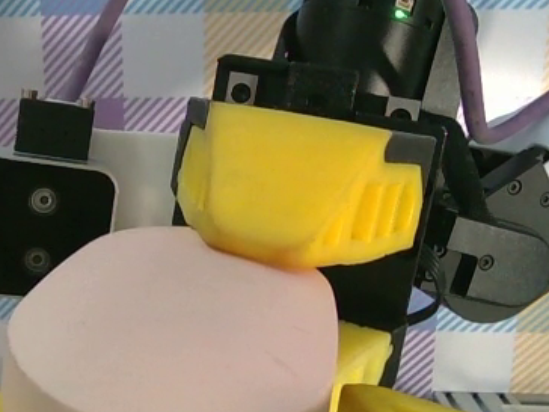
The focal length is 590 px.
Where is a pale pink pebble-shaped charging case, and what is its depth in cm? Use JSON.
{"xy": [168, 378], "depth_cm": 6.1}
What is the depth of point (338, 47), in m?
0.224
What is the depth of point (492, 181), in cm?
24.6
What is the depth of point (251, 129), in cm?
10.4
